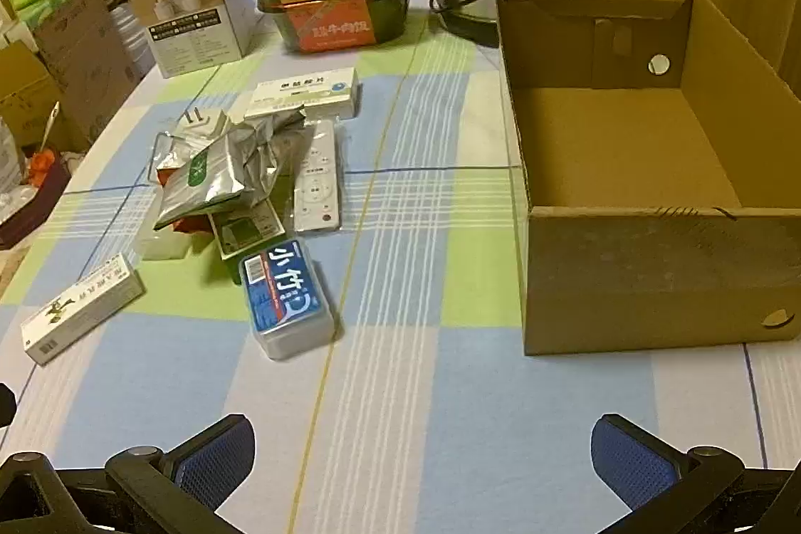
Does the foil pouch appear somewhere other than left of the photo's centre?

no

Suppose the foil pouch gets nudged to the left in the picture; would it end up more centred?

no

